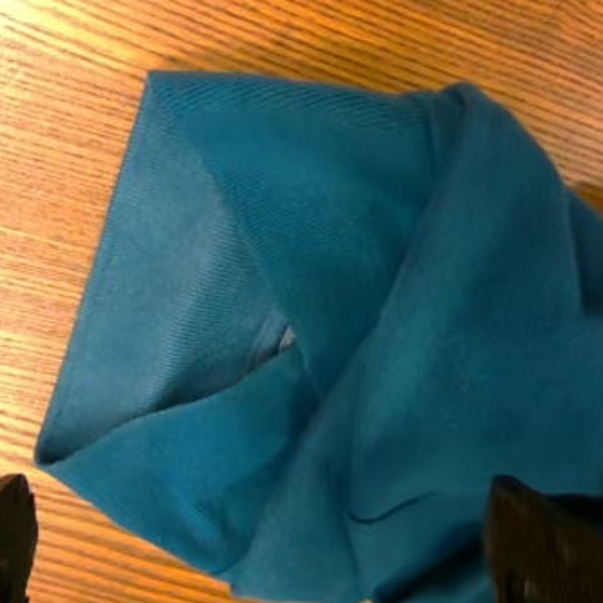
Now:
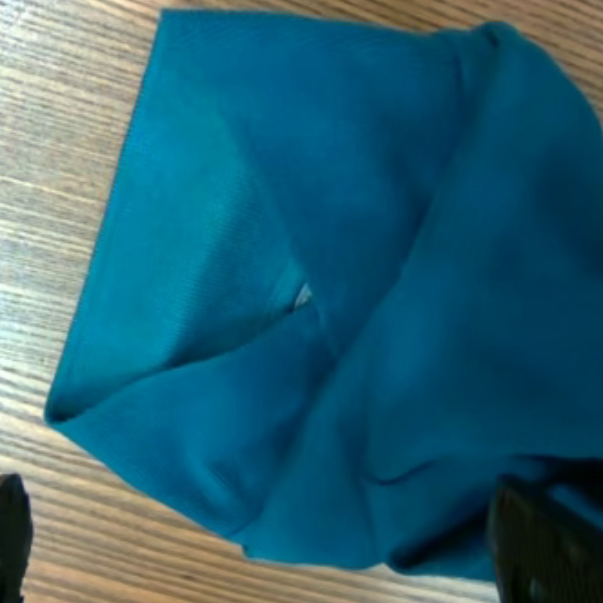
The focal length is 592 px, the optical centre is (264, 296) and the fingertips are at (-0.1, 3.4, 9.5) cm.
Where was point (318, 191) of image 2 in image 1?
[299, 239]
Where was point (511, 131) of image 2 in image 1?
[481, 182]
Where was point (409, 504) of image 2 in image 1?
[392, 541]
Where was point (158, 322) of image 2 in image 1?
[147, 365]
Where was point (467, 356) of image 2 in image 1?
[446, 395]
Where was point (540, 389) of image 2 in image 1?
[517, 427]
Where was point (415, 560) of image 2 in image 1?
[399, 597]
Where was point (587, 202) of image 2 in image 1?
[555, 248]
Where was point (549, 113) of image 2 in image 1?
[513, 169]
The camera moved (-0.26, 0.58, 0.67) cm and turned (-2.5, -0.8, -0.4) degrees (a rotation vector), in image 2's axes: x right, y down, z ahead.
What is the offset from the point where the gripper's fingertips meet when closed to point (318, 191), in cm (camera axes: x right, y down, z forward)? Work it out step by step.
In image 1: (299, 239)
Lens distortion: small
With the camera's turn undone = (299, 239) rotated by (2.5, 0.8, 0.4) degrees = (308, 213)
Shift in y = 213 - 191 = 22 px
Pixels from centre = 213 - 296 = -83 px
Depth = (focal length * move down - pixels from centre * move ahead) / shift = (592 * 0.58 - (-83) * 0.67) / 22 = (343.36 - (-55.61)) / 22 = 398.97 / 22 = 18.1 cm
Right of the camera = (x - centre x) * depth / focal length = (318 - 264) * 18.1 / 592 = 1.7 cm
Down from the camera = (y - centre y) * depth / focal length = (191 - 296) * 18.1 / 592 = -3.2 cm
Offset = (right, down, depth) - fingertips = (1.7, -3.2, 18.1) - (-0.1, 3.4, 9.5) = (1.8, -6.6, 8.6) cm
If I closed now, would that point be between the fingertips? no
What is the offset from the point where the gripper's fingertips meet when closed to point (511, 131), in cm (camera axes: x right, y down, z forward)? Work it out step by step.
In image 1: (481, 182)
Lens distortion: small
With the camera's turn undone = (481, 182) rotated by (2.5, 0.8, 0.4) degrees = (493, 156)
Shift in y = 156 - 131 = 25 px
Pixels from centre = 156 - 296 = -140 px
Depth = (focal length * move down - pixels from centre * move ahead) / shift = (592 * 0.58 - (-140) * 0.67) / 25 = (343.36 - (-93.8)) / 25 = 437.16 / 25 = 17.5 cm
Right of the camera = (x - centre x) * depth / focal length = (511 - 264) * 17.5 / 592 = 7.3 cm
Down from the camera = (y - centre y) * depth / focal length = (131 - 296) * 17.5 / 592 = -4.9 cm
Offset = (right, down, depth) - fingertips = (7.3, -4.9, 17.5) - (-0.1, 3.4, 9.5) = (7.4, -8.3, 8.0) cm
If I closed now, would that point be between the fingertips? no
